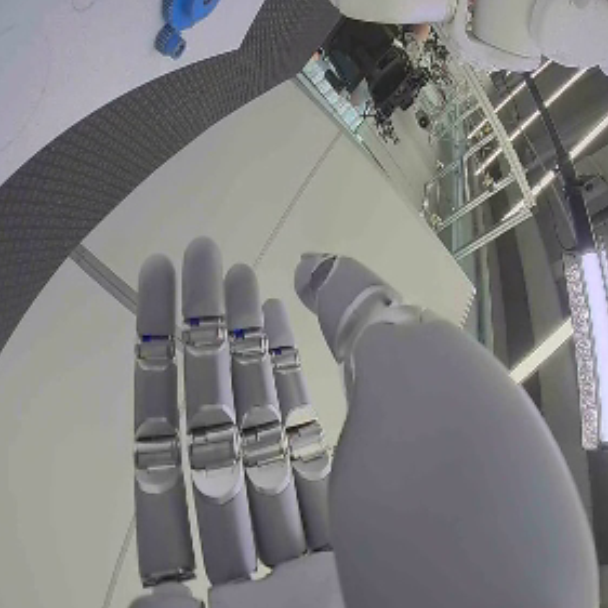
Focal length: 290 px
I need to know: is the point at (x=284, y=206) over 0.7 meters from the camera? yes
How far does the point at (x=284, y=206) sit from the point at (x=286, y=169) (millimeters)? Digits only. 141
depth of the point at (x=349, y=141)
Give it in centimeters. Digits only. 143.1
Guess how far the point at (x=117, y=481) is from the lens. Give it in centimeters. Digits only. 92.3
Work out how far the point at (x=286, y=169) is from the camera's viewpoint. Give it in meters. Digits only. 1.321
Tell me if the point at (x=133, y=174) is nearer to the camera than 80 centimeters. yes
